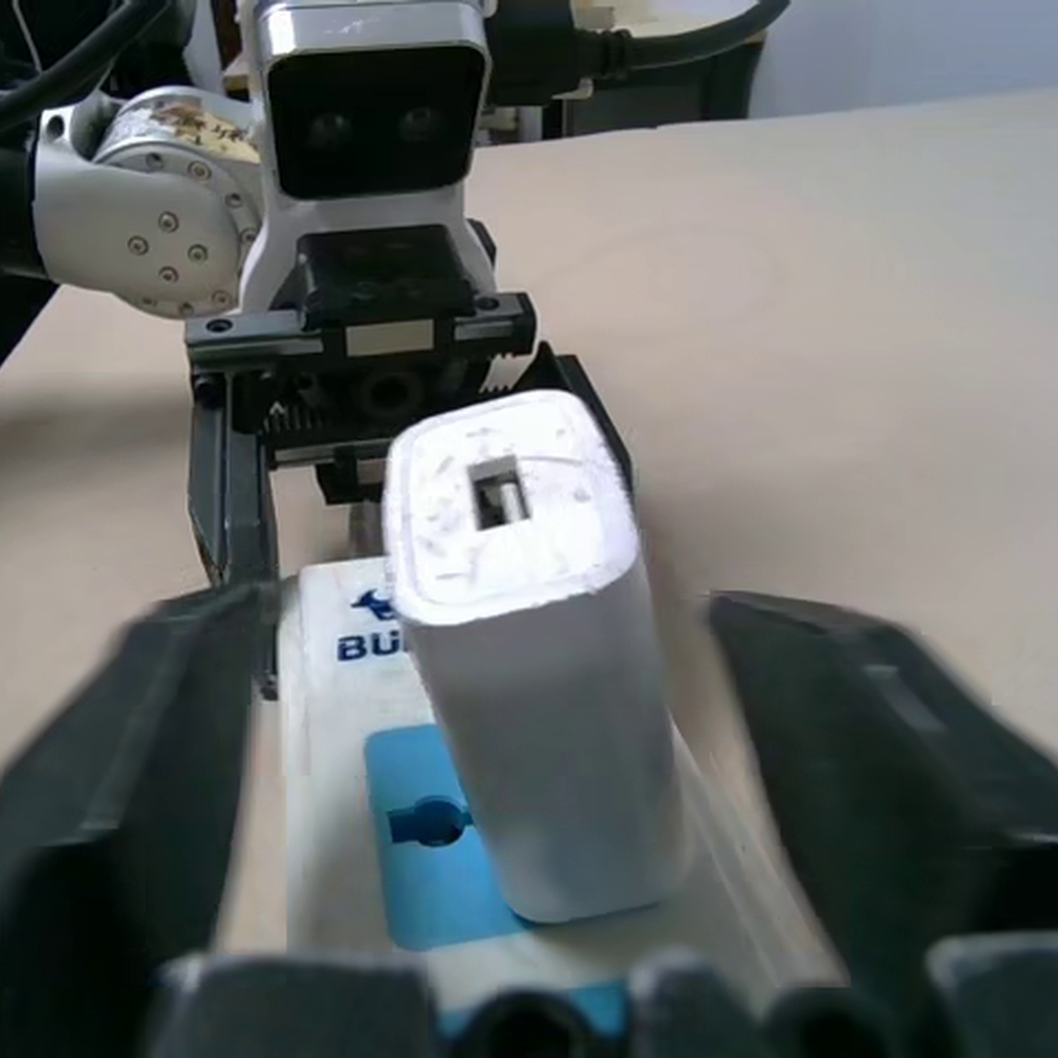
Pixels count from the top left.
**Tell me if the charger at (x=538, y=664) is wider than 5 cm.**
No.

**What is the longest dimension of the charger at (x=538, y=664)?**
5.7 cm.

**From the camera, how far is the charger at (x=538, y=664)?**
7.9 cm.

